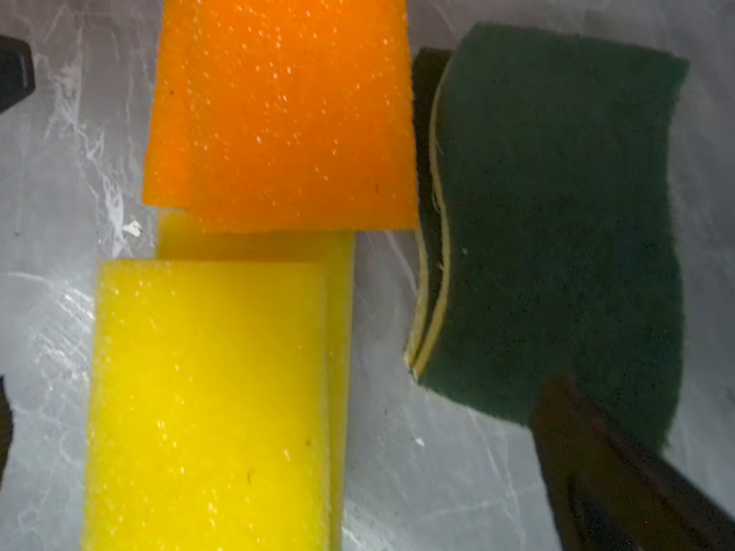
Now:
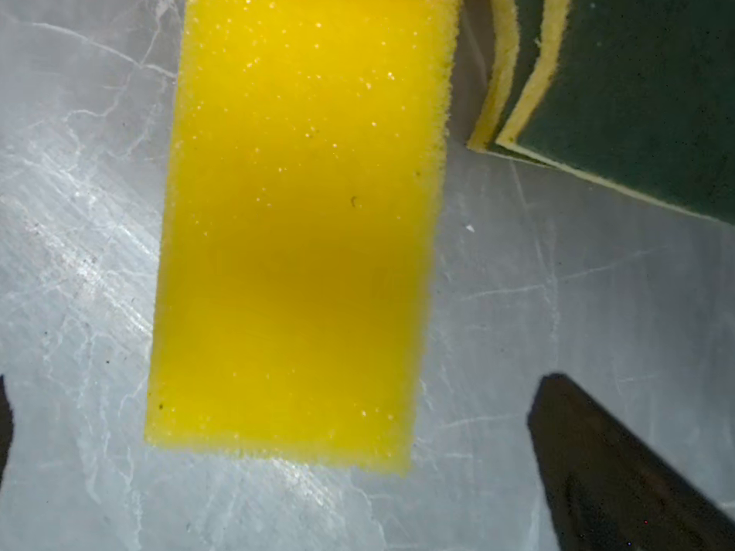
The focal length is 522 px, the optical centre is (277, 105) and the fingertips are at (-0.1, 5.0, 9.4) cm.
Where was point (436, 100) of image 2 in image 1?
[316, 371]
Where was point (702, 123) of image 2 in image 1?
[586, 358]
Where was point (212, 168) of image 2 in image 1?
[123, 452]
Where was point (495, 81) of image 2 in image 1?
[418, 296]
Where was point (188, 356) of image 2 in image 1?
out of view
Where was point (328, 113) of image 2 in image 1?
[220, 393]
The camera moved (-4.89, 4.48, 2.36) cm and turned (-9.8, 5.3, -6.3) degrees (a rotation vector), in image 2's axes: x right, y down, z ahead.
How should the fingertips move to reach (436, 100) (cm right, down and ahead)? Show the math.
Match in image 1: (316, 371)
Lens distortion: small
Without the rotation = (316, 371) rotated by (9.8, -5.3, 6.3) degrees = (244, 267)
Disparity in x = 244 − 436 = -192 px
Pixels from centre = 244 − 277 = -33 px
Depth = (focal length × move right − pixels from centre × move ahead) ÷ disparity = (522 × (-4.89) − (-33) × 2.36) ÷ (-192) = (-2552.58 − (-77.88)) ÷ (-192) = -2474.7 ÷ (-192) = 12.9 cm
Right of the camera = (x − centre x) × depth ÷ focal length = (436 − 277) × 12.9 ÷ 522 = 3.9 cm
Down from the camera = (y − centre y) × depth ÷ focal length = (100 − 105) × 12.9 ÷ 522 = -0.1 cm
Offset = (right, down, depth) − fingertips = (3.9, -0.1, 12.9) − (-0.1, 5.0, 9.4) = (4.0, -5.1, 3.5) cm
Between the fingers? no
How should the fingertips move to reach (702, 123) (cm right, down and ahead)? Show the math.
Match in image 1: (586, 358)
Lens distortion: small
Without the rotation = (586, 358) rotated by (9.8, -5.3, 6.3) degrees = (485, 273)
Disparity in x = 485 − 702 = -217 px
Pixels from centre = 485 − 277 = 208 px
Depth = (focal length × move right − pixels from centre × move ahead) ÷ disparity = (522 × (-4.89) − 208 × 2.36) ÷ (-217) = (-2552.58 − 490.88) ÷ (-217) = -3043.46 ÷ (-217) = 14.0 cm
Right of the camera = (x − centre x) × depth ÷ focal length = (702 − 277) × 14.0 ÷ 522 = 11.4 cm
Down from the camera = (y − centre y) × depth ÷ focal length = (123 − 105) × 14.0 ÷ 522 = 0.5 cm
Offset = (right, down, depth) − fingertips = (11.4, 0.5, 14.0) − (-0.1, 5.0, 9.4) = (11.5, -4.5, 4.6) cm
Between the fingers? no
